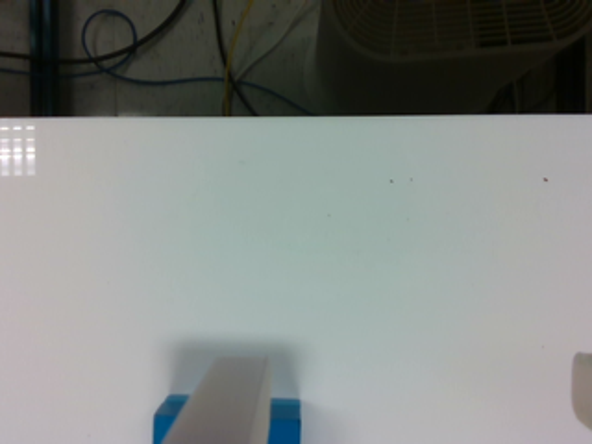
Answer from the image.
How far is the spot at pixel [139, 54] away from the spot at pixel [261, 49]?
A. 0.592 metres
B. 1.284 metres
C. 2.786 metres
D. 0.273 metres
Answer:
D.
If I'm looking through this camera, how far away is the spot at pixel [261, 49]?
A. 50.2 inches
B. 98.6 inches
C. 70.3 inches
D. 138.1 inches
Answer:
A.
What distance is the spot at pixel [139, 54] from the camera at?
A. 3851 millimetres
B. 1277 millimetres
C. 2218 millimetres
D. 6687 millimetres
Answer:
B.
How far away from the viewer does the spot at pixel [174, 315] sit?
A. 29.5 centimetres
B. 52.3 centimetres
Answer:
A.
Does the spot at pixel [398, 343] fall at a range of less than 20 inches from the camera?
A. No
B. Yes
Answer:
B.
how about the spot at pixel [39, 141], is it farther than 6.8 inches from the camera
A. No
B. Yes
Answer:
B.
